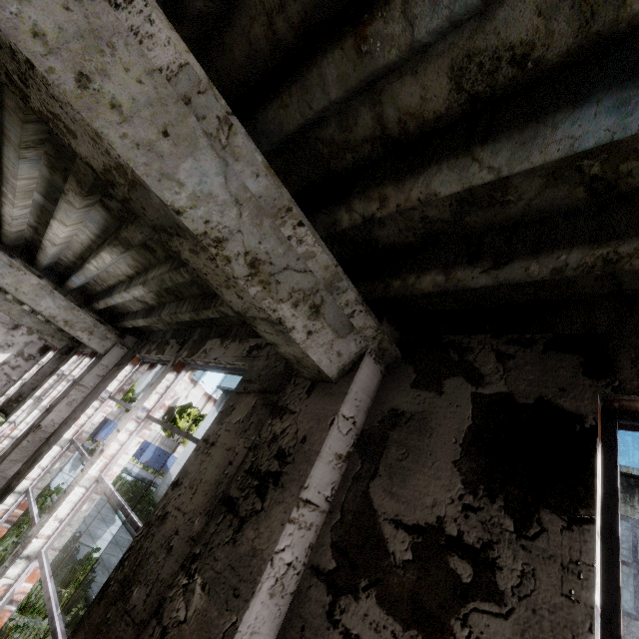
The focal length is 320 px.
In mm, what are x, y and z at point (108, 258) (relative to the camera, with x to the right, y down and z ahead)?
(-2402, -699, 3635)

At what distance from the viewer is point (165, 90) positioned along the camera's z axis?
46.3 inches

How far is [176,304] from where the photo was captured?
4176mm

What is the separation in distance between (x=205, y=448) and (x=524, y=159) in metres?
2.76

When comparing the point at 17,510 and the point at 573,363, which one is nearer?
the point at 573,363

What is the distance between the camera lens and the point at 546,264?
1.34 meters

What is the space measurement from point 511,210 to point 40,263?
663 cm

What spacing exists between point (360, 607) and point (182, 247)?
67.1 inches

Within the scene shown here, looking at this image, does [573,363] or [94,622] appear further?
[94,622]

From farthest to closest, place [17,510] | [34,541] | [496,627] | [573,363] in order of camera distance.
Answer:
1. [17,510]
2. [34,541]
3. [573,363]
4. [496,627]

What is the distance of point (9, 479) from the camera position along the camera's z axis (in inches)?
197

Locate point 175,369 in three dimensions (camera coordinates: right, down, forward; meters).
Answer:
(-1.95, 0.68, 4.31)

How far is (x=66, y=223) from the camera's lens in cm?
340

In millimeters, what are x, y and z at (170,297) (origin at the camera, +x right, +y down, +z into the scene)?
(-1953, -294, 4180)

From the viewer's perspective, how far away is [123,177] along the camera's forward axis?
1.25 metres

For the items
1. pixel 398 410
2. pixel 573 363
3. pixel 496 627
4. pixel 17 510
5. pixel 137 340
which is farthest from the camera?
pixel 137 340

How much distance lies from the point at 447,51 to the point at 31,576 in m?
5.29

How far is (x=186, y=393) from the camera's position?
75.2 metres

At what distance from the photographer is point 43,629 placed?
5461 mm

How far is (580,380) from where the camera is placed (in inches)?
54.9

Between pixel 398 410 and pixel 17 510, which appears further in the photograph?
pixel 17 510

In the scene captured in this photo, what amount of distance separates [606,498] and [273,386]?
6.83ft

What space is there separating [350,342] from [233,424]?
1.37 m
